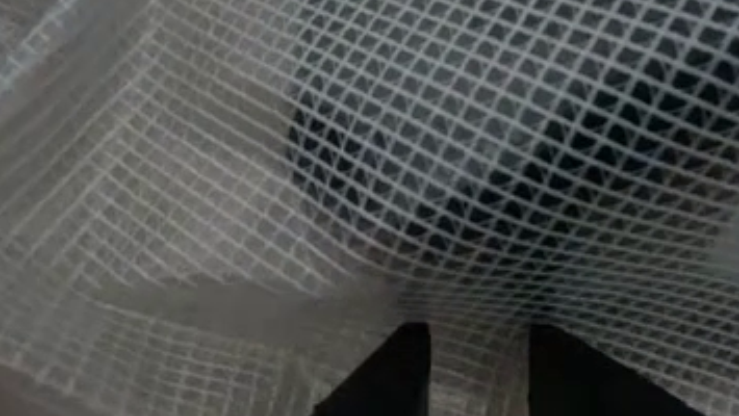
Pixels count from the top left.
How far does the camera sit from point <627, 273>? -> roughly 3.7 inches
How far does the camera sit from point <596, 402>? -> roughly 2.8 inches
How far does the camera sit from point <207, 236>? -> roughly 4.6 inches
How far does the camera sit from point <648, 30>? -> roughly 3.1 inches
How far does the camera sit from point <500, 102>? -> roughly 3.5 inches
